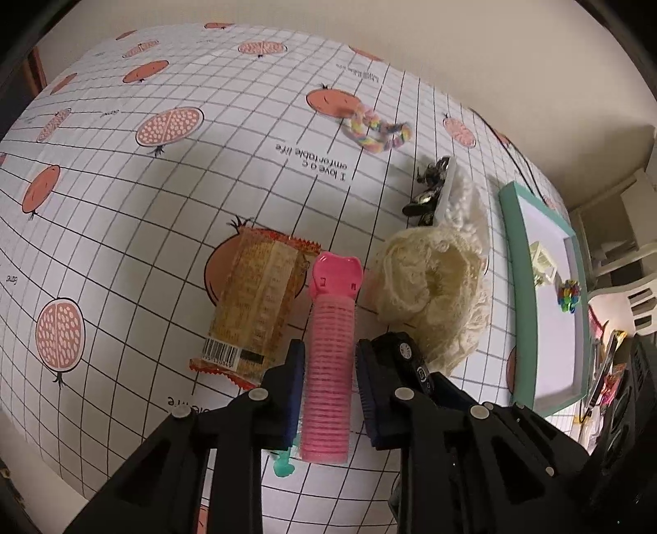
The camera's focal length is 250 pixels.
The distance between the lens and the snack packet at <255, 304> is 13 cm.
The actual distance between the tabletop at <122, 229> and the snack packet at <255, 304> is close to 13 cm.
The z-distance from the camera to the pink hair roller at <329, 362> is 11 cm.
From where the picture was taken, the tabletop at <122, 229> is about 14 cm away.
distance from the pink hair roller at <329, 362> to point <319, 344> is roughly 1 cm
